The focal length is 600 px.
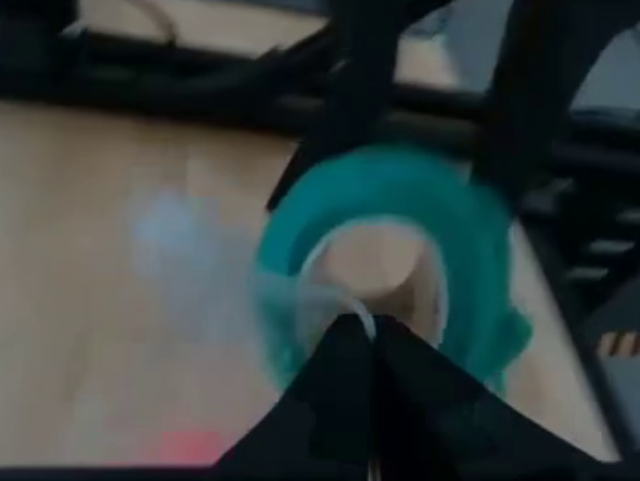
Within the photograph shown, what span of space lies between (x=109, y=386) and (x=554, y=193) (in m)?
0.38

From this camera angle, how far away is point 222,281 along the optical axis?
35.0 centimetres

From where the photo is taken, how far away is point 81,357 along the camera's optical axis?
0.30m

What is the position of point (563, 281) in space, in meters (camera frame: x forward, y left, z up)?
(0.426, -0.174, -0.030)

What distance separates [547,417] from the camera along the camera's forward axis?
346 millimetres

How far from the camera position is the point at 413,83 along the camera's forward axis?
1.658 ft

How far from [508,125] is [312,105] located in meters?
0.34

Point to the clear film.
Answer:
[327, 300]

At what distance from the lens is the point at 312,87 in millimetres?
463

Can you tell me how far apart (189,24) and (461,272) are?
1.489ft

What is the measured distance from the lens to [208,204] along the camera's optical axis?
0.39 metres

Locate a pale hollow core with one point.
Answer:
[386, 263]

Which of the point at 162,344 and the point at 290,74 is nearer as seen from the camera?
the point at 162,344

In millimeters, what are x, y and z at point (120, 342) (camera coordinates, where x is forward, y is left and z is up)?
(308, 104, -53)

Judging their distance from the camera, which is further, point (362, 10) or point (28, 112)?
point (28, 112)

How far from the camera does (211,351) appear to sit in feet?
1.04

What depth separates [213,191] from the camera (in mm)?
395

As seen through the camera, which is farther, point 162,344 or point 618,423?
point 618,423

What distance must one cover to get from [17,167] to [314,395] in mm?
354
